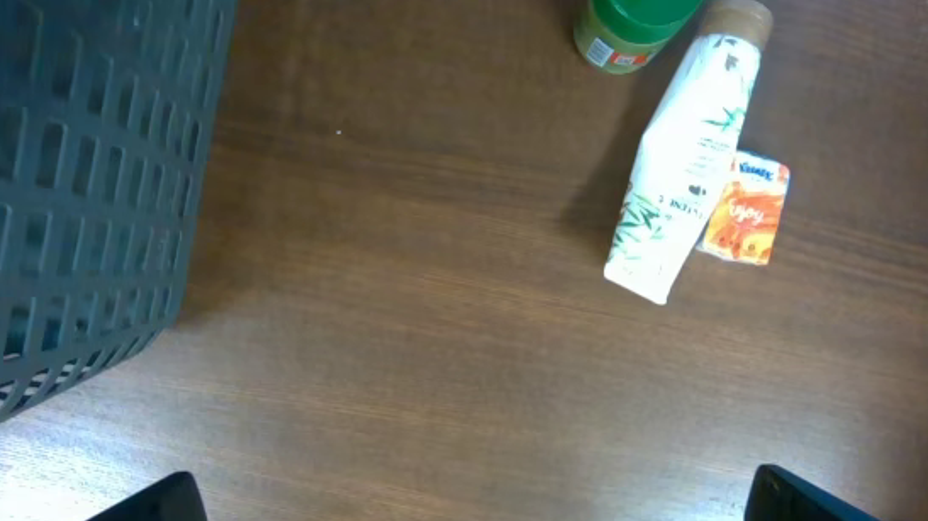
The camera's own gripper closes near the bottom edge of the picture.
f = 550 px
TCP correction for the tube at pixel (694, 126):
right by 15 cm, then up by 2 cm
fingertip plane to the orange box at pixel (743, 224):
31 cm
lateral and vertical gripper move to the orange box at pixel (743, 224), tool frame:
right by 19 cm, then down by 5 cm
